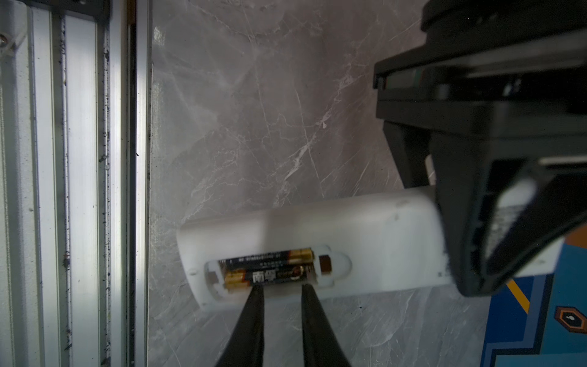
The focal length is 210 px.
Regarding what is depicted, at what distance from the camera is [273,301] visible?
0.338ft

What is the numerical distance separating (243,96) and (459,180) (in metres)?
0.213

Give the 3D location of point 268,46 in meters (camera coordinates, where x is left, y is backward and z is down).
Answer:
(0.020, -0.237, -0.142)

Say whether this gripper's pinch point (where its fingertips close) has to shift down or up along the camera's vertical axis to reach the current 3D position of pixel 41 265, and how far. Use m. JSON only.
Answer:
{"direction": "down", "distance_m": 0.024}

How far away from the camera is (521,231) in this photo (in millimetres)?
86

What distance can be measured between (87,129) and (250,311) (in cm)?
22.0

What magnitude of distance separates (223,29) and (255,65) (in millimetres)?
46

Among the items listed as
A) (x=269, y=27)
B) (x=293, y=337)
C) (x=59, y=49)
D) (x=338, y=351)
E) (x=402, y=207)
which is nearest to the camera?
(x=338, y=351)

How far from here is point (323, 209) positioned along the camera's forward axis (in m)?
0.095

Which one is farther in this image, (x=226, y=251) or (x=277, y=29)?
(x=277, y=29)

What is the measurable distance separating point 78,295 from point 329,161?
0.985ft

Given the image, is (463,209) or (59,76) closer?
(463,209)

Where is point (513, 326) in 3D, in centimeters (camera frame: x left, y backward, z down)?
(-52.7, -47.8, 32.5)

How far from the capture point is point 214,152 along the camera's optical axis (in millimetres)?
227

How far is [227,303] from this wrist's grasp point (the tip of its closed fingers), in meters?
0.031

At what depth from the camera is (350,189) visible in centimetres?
30.1

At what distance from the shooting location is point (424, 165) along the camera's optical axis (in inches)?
4.08

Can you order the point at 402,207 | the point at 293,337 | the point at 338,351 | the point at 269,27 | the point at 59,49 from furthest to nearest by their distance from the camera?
the point at 293,337
the point at 269,27
the point at 59,49
the point at 402,207
the point at 338,351

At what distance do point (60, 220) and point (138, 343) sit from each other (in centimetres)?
14.2

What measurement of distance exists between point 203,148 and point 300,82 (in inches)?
5.45

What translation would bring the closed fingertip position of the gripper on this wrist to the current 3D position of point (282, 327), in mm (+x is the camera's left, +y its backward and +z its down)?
(4, -188, 142)

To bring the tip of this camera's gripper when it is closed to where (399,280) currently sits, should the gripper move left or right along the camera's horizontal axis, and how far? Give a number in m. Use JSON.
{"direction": "right", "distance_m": 0.056}

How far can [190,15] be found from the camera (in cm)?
20.6

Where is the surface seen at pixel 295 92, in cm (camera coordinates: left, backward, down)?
(-1.2, -25.5, -9.9)

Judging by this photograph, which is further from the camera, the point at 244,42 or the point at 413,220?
the point at 244,42

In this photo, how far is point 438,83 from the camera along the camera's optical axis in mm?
74

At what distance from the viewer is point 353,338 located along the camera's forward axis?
335mm
